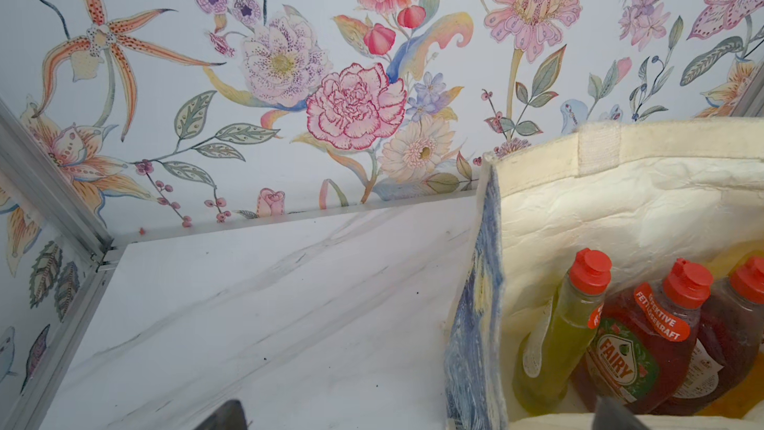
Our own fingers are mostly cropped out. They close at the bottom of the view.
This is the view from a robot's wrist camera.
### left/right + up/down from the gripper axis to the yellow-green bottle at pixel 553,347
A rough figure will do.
12 centimetres to the right / 15 centimetres down

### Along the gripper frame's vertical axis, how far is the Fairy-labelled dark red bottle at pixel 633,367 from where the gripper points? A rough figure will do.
17 centimetres down

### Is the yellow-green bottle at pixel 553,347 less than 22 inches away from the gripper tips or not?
Yes

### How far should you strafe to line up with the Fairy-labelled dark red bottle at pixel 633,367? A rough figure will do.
19 centimetres to the right

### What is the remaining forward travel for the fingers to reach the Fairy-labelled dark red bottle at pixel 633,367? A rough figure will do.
17 centimetres

